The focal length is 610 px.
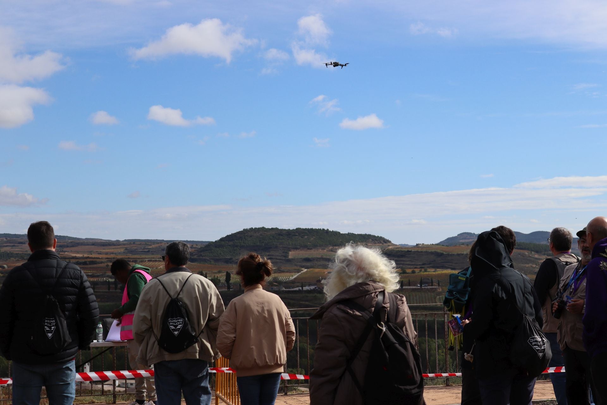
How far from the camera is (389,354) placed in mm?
2904

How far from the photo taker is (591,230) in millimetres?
3844

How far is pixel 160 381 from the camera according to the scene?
438 cm

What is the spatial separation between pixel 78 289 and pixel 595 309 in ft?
10.7

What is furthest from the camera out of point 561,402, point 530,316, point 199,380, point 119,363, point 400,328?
point 119,363

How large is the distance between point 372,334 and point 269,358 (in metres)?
1.54

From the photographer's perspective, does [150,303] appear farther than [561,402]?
No

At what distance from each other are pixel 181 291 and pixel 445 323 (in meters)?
4.45

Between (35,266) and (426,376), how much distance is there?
447cm

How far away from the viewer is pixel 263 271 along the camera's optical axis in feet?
14.7

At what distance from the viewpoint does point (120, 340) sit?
623cm

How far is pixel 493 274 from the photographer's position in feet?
12.3

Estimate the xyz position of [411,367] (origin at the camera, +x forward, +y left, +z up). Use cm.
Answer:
(291, -52, -79)

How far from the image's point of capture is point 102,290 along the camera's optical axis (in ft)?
249

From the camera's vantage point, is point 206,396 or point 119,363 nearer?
point 206,396

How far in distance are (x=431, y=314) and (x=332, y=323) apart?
19.5 ft

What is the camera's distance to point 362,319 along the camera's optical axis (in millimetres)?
2920

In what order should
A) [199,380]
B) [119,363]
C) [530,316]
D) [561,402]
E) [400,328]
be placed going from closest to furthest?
[400,328] → [530,316] → [199,380] → [561,402] → [119,363]

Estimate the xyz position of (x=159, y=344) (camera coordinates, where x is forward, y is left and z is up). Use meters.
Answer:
(4.28, 1.01, -1.00)

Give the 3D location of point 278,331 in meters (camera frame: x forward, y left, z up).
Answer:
(4.40, 0.18, -0.93)

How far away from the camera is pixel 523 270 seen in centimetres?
7975

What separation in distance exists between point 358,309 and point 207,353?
186 centimetres

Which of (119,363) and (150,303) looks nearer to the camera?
(150,303)
